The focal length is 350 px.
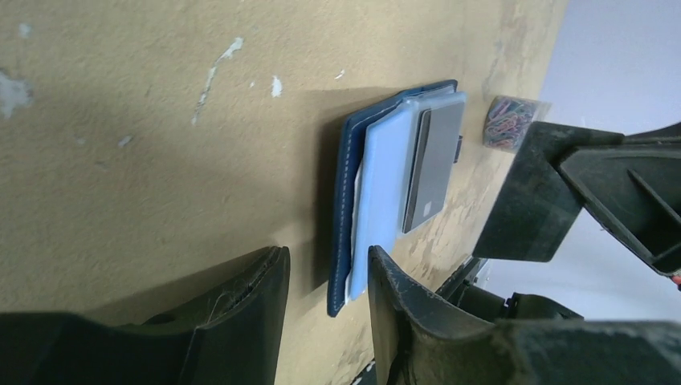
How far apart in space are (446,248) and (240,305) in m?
0.356

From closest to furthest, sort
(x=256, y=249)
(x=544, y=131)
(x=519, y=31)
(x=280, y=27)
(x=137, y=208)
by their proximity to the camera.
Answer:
1. (x=137, y=208)
2. (x=280, y=27)
3. (x=256, y=249)
4. (x=544, y=131)
5. (x=519, y=31)

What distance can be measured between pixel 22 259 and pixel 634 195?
24.6 cm

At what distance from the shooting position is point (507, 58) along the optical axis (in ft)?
1.182

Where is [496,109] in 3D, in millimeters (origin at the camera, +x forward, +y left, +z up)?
(362, -159, 91)

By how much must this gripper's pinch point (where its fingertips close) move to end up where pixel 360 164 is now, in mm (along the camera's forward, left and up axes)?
(5, -15, 39)

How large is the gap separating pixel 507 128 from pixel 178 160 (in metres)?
0.341

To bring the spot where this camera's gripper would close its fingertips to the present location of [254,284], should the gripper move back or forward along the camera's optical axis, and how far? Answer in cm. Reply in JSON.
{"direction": "back", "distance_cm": 5.1}

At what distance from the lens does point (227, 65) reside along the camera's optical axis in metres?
0.104

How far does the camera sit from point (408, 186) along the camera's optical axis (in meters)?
0.218

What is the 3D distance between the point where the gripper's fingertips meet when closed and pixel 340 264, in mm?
20

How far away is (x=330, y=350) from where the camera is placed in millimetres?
231

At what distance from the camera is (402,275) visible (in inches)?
4.25

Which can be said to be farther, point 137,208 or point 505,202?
point 505,202

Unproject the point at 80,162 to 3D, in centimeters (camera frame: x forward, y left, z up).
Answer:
(8.1, 6.3, 0.8)

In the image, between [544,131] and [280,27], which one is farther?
[544,131]

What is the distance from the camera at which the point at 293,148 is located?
0.140m

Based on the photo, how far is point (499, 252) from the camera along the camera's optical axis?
8.03 inches

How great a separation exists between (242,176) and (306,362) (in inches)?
5.48

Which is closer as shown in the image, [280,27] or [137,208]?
[137,208]

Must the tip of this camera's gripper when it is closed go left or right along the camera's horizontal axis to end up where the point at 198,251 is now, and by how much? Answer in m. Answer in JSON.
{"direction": "left", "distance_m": 0.042}

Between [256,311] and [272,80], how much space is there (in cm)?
7.7

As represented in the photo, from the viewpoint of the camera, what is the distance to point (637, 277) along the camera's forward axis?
1.964ft

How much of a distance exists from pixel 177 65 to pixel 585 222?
731 millimetres

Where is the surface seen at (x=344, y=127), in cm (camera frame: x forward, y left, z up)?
(14.2, 0.0, 2.8)

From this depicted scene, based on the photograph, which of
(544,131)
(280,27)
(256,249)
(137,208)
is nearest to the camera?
(137,208)

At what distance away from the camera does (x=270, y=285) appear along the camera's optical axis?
0.106 m
